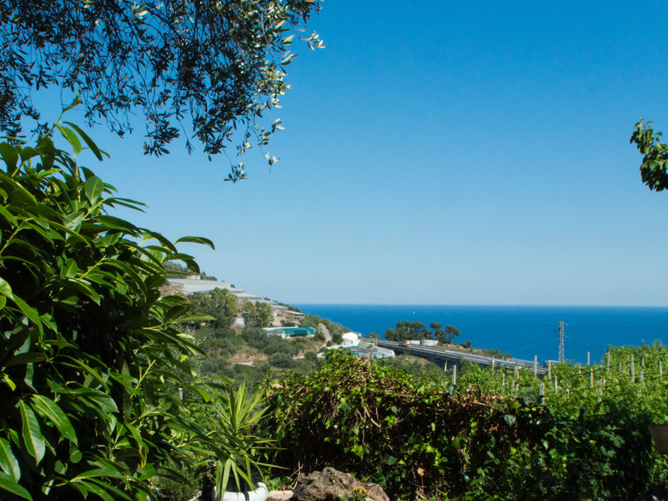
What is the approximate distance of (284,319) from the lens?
80.0ft

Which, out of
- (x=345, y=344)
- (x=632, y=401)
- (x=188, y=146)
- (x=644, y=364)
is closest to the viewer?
(x=188, y=146)

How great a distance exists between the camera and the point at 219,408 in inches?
170

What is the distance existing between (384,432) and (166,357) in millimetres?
3458

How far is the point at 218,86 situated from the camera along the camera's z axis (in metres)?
4.56

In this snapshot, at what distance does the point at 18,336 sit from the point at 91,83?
4.22 meters

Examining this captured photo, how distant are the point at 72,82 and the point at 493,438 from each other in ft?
14.6

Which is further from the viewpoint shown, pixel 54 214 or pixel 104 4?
pixel 104 4

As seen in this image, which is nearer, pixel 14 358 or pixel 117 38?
pixel 14 358

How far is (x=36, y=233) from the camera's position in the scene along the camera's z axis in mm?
1183

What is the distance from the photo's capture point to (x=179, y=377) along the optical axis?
158 centimetres

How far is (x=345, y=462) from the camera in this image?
4.78 m

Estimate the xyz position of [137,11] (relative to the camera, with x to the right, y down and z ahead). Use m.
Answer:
(-1.53, -1.86, 4.16)

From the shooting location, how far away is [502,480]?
4122 mm

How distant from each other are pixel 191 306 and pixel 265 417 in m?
3.89

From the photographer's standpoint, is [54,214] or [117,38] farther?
[117,38]

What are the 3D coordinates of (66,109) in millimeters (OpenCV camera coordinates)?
(-638, -335, 1259)

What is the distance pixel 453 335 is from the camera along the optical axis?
2781cm

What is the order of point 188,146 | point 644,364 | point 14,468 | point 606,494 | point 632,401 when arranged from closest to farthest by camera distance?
1. point 14,468
2. point 606,494
3. point 188,146
4. point 632,401
5. point 644,364

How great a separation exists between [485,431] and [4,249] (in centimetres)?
387

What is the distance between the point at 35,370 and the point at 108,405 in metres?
0.17

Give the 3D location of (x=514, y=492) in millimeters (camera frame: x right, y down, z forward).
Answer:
(1256, 1702, 3993)

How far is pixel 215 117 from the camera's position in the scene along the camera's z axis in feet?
14.9
